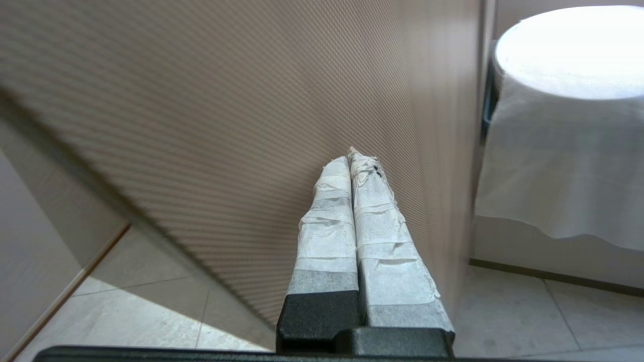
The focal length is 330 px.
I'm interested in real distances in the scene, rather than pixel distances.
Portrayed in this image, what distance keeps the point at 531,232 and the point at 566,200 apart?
120 millimetres

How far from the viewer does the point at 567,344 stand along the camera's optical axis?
67.2 centimetres

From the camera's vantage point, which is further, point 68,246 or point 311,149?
point 68,246

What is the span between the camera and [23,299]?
1097 millimetres

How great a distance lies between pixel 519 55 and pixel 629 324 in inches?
24.08

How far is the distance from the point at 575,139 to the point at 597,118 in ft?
0.127

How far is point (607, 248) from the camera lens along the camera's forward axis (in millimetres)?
602

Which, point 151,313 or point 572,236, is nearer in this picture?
point 572,236

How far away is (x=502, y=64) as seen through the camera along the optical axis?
52.7cm

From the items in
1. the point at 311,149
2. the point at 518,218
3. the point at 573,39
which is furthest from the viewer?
the point at 518,218

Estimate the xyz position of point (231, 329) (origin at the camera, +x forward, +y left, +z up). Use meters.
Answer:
(0.928, 0.262, -0.424)

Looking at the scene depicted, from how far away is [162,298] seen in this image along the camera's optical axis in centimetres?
107.1

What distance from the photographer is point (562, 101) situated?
451mm

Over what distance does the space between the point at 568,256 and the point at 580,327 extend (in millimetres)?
168

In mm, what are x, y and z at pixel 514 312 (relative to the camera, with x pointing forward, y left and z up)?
(742, -445, -304)

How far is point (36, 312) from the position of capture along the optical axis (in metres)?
1.130

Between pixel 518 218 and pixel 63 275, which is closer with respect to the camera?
pixel 518 218

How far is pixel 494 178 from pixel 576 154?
12.4 centimetres

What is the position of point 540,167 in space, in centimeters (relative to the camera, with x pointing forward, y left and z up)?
(52.3, -35.5, 2.3)

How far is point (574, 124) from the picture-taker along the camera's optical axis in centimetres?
45.7

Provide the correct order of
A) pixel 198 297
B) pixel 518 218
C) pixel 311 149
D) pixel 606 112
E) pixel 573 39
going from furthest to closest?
1. pixel 198 297
2. pixel 518 218
3. pixel 573 39
4. pixel 606 112
5. pixel 311 149

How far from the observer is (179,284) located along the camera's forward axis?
1094mm

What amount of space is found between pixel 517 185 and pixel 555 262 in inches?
10.45
